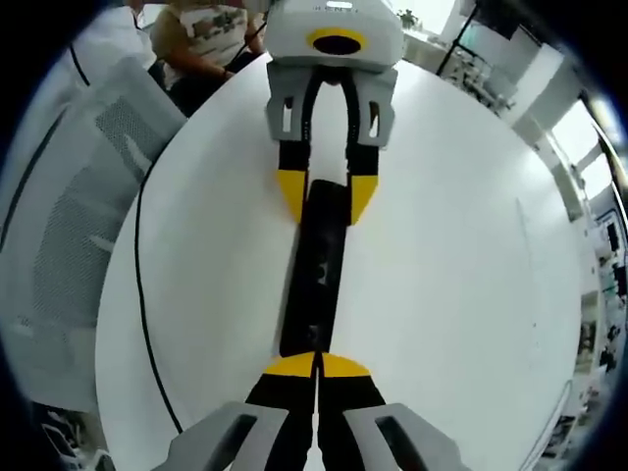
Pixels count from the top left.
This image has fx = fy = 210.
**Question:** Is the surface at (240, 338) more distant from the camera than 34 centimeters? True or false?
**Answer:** false

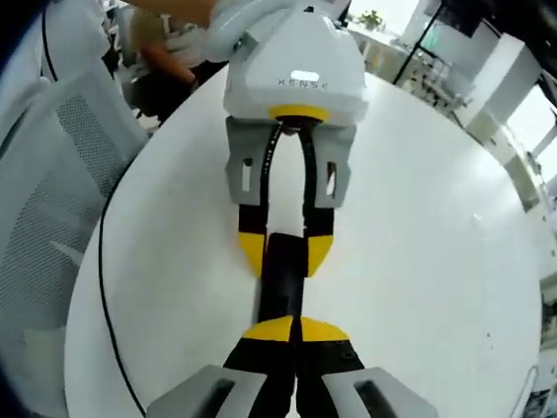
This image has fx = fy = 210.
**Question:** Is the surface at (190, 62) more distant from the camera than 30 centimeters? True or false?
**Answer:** true

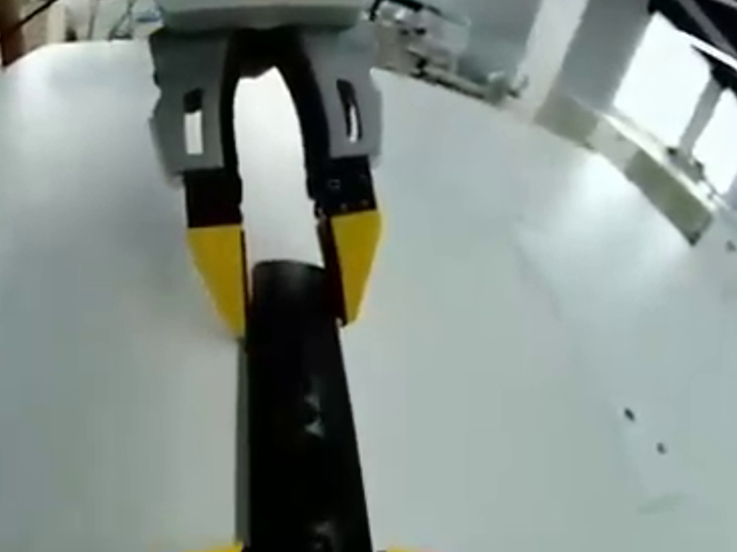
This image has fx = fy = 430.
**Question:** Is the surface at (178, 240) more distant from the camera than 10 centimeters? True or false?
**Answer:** true

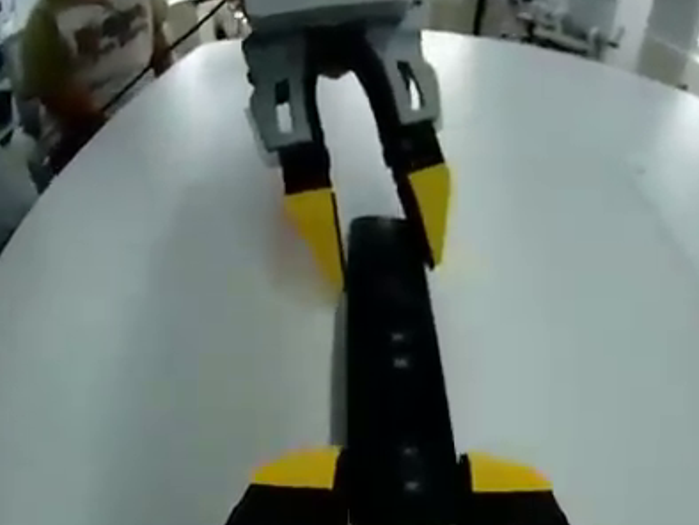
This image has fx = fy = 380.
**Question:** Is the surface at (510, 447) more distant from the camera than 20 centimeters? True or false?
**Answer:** false

